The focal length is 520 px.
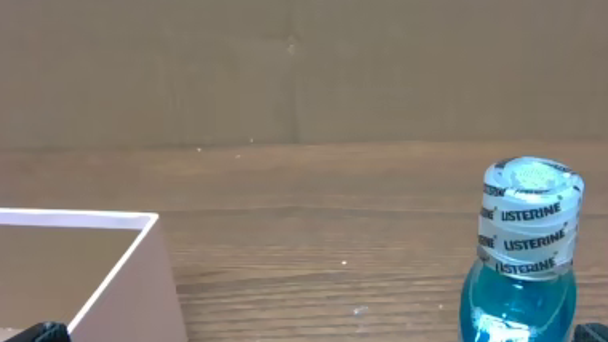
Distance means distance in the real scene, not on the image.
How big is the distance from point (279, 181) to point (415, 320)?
243mm

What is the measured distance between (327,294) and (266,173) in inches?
8.64

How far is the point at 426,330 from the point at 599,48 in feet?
1.28

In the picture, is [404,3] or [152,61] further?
[152,61]

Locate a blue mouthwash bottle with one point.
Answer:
(519, 309)

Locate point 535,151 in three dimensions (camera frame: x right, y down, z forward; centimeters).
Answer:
(26.0, -2.3, 57.6)

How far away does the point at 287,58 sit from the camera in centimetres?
59.6

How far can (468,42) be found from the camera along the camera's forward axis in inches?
22.14

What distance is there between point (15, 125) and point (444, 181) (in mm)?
548

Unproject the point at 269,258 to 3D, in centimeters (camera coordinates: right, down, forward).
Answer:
(-2.8, 7.3, 43.6)

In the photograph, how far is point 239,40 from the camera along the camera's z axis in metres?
0.59

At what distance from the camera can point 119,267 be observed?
26.7cm

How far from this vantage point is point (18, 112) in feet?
2.21

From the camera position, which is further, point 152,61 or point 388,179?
point 152,61

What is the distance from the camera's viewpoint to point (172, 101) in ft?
2.10

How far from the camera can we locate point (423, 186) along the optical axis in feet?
1.72

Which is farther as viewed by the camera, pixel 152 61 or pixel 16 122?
pixel 16 122

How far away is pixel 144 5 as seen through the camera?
58.8 centimetres
